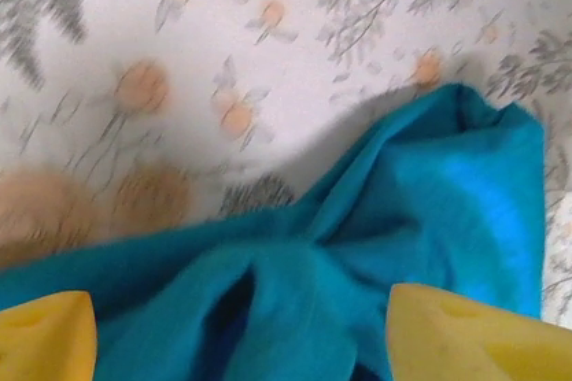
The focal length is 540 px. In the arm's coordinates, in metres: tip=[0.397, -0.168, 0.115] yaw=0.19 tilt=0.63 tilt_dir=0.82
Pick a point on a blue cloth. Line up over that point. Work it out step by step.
Blue cloth: pixel (408, 209)
Where the gripper would land: (92, 202)
Gap right in the image ≈ 0.117 m
Gap up in the image ≈ -0.013 m
Image right, in the arm's axes = (cos(yaw), sin(yaw)) = (cos(0.19), sin(0.19)) = (0.982, 0.189)
Image up, in the arm's axes = (-sin(yaw), cos(yaw)) = (-0.189, 0.982)
Move = gap right × image right + gap up × image up = 0.117 × (0.982, 0.189) + (-0.013) × (-0.189, 0.982) = (0.117, 0.009) m
Goal = tip + move = (0.397, -0.168) + (0.117, 0.009) = (0.514, -0.159) m
Length of the move = √(0.117² + 0.009²) = 0.117 m
Lined up to begin with (within 0.02 m)? 0.117 ≥ 0.02, so no
